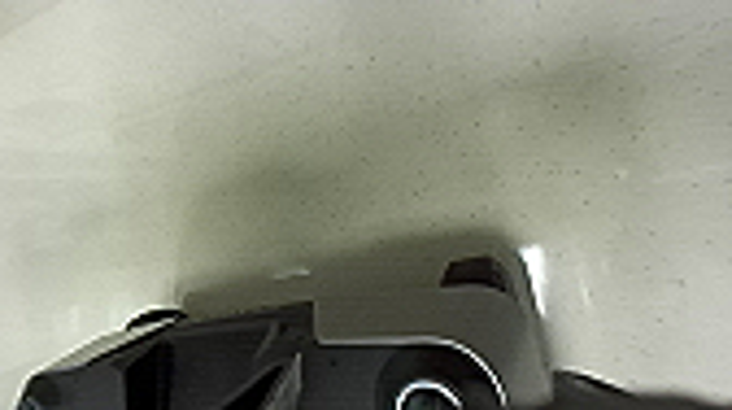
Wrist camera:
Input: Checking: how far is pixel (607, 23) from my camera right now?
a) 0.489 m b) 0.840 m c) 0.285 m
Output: a
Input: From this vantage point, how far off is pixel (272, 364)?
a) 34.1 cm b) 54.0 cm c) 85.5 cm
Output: a
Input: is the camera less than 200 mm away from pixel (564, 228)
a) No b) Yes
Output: a
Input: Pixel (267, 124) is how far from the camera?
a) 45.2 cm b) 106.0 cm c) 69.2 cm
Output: c
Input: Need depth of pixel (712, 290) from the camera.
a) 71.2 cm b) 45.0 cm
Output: b
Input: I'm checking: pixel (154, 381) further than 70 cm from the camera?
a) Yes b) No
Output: b
